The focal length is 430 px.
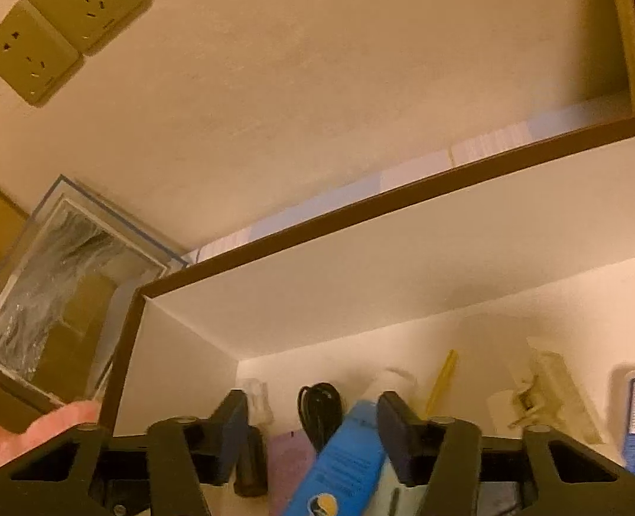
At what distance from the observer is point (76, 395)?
384mm

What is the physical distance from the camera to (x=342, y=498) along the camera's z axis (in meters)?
0.22

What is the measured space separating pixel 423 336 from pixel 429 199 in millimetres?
113

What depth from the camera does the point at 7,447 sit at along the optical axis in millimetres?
266

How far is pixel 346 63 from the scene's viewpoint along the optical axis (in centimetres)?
33.6

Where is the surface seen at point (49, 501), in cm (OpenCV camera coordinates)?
(-4.3, 3.8, 5.3)

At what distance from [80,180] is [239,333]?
264 millimetres

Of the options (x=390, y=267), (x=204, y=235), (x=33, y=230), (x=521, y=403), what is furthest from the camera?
(x=204, y=235)

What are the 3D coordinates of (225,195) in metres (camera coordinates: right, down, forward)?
(-0.094, -0.065, 0.444)

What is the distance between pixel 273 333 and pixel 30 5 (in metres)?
0.35

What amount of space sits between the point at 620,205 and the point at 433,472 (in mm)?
206

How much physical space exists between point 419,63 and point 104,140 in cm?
30.0

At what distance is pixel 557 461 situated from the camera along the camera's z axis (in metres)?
0.07

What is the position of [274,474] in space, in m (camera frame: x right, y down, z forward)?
(-0.029, 0.145, 0.270)

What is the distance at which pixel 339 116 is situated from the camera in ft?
1.23

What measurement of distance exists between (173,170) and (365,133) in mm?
190

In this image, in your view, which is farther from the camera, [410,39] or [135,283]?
[135,283]

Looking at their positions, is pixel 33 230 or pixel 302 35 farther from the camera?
pixel 33 230

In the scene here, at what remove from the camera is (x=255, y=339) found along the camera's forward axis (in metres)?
0.33

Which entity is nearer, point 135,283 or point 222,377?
point 222,377

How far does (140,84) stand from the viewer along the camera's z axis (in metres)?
0.35

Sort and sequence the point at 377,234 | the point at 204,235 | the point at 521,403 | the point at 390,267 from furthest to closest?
the point at 204,235
the point at 390,267
the point at 377,234
the point at 521,403

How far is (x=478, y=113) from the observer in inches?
14.29
